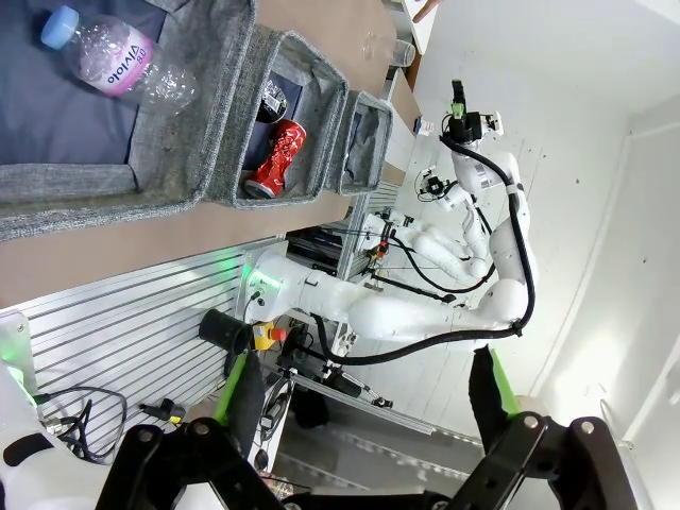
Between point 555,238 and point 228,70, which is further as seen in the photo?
point 555,238

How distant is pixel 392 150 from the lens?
235.4 cm

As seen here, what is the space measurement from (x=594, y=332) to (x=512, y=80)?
2.325 m

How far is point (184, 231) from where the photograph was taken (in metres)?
0.473

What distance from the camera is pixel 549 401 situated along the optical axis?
302.9cm

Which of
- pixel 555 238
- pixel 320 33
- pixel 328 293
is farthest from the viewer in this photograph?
pixel 555 238

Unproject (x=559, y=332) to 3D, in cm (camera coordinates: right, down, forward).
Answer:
(207.5, 68.5, 328.1)

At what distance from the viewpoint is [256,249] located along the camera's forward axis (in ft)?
3.258

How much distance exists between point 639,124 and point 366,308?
11.339 ft

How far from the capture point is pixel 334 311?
0.962 m

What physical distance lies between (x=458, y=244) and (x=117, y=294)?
2029 mm

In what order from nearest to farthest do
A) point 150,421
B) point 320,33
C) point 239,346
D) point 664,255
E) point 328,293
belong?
point 320,33 < point 150,421 < point 239,346 < point 328,293 < point 664,255

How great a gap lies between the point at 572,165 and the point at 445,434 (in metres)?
3.013

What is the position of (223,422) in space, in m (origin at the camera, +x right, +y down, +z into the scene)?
(-0.035, 0.047, 0.102)

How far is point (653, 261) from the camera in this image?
2065 millimetres

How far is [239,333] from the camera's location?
86.2 centimetres

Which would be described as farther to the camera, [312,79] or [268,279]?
[268,279]

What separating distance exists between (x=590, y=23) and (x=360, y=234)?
217.3 centimetres

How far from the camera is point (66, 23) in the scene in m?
0.186

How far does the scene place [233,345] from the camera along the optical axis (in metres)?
0.854

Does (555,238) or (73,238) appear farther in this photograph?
(555,238)

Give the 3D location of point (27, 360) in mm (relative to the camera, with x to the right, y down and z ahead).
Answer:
(-434, 137, 386)

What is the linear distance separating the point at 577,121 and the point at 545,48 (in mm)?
809
